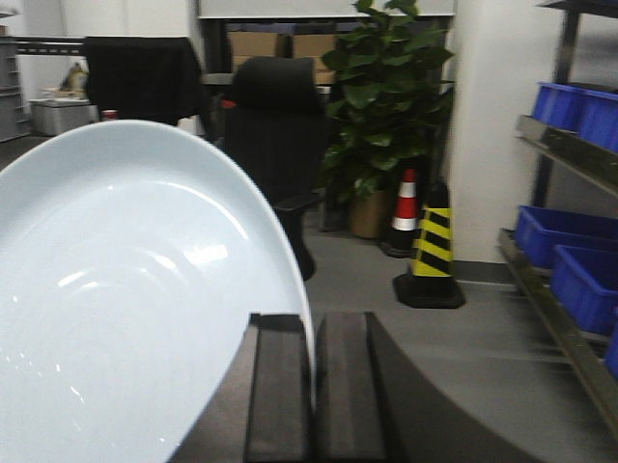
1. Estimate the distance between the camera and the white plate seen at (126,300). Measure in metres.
0.18 meters
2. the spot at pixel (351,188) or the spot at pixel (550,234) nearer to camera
The spot at pixel (550,234)
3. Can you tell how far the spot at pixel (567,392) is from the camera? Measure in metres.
1.70 meters
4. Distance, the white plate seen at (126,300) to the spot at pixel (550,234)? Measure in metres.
1.92 meters
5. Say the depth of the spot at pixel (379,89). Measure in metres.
2.49 meters
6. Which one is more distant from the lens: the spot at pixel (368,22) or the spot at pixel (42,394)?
The spot at pixel (368,22)
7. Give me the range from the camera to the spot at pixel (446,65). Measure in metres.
2.71 meters
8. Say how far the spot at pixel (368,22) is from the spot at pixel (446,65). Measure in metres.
0.56 meters
